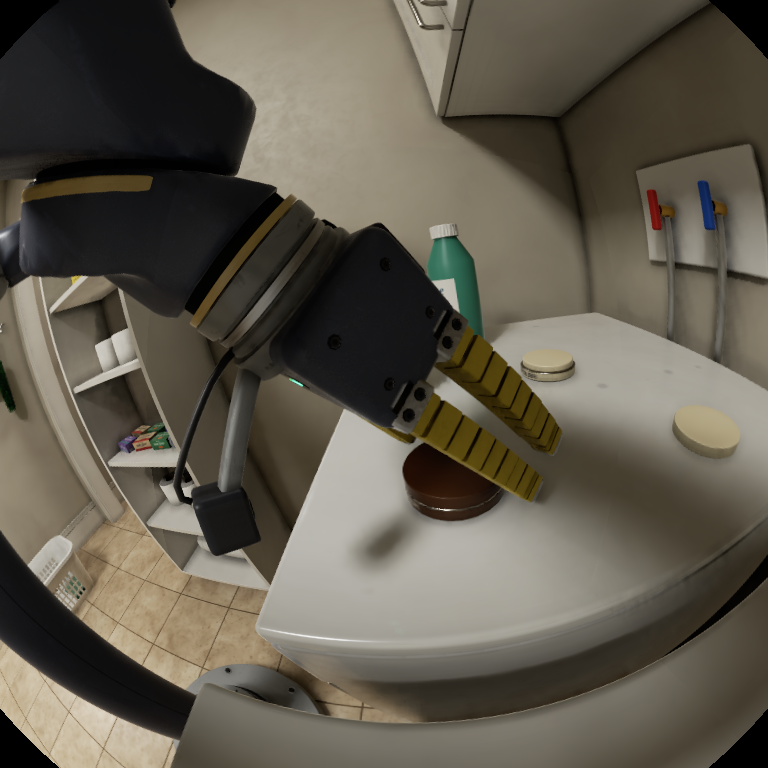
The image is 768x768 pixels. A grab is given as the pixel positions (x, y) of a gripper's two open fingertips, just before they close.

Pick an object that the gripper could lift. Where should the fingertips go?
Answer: [[666, 418], [744, 448]]

